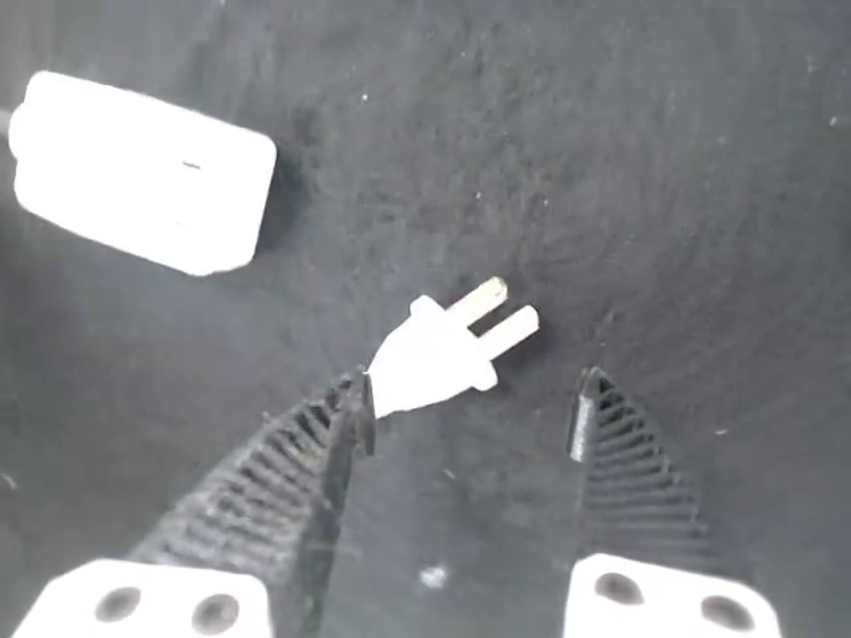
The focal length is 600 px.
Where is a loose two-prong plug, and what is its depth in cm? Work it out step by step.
Location: (446, 348)
Edges: (440, 305), (463, 391)
Size in the image = sqrt((463 - 440)^2 + (391 - 305)^2) = 89 px
Physical size: about 2.0 cm
Depth = focal length * physical size / size in the image = 600 * 2.0 / 89 = 13.5 cm
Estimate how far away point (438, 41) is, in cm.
12.9
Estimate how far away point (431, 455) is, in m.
0.14
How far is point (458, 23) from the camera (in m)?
0.13
